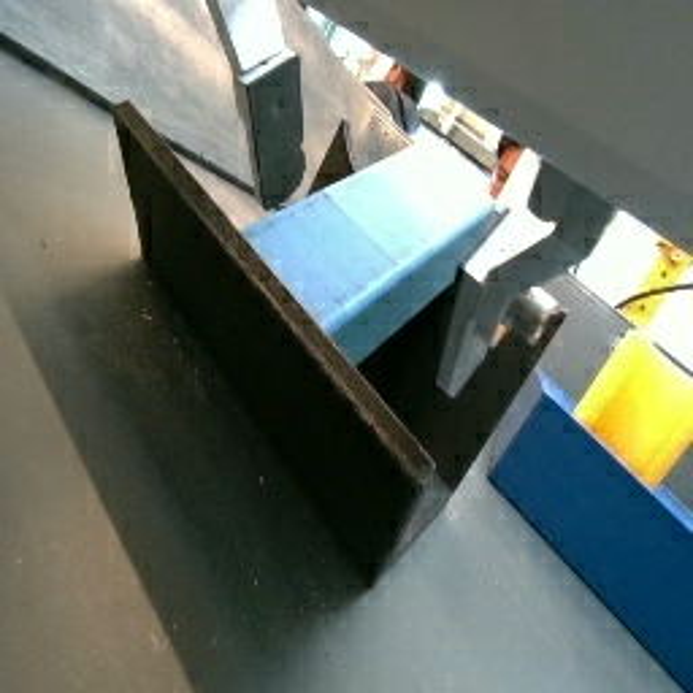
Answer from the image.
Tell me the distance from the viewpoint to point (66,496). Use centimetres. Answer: 7.4 centimetres
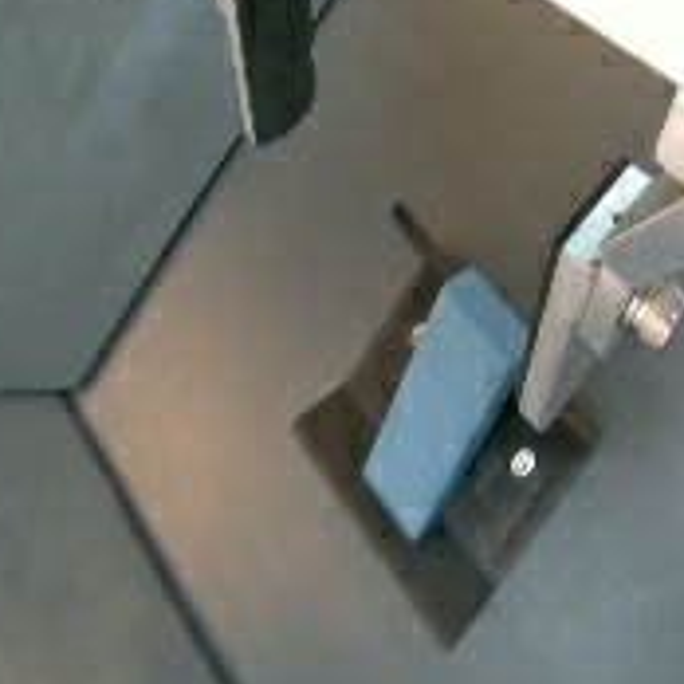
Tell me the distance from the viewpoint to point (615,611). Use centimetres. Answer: 29.8 centimetres
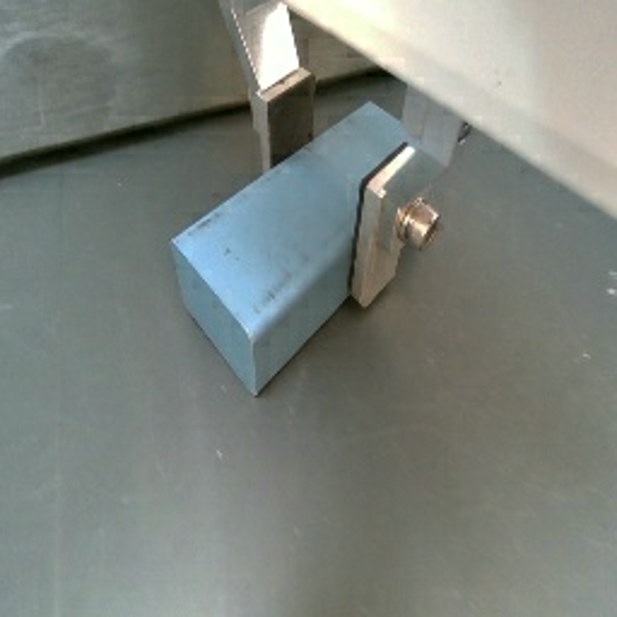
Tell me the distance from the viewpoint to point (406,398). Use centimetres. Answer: 12.2 centimetres
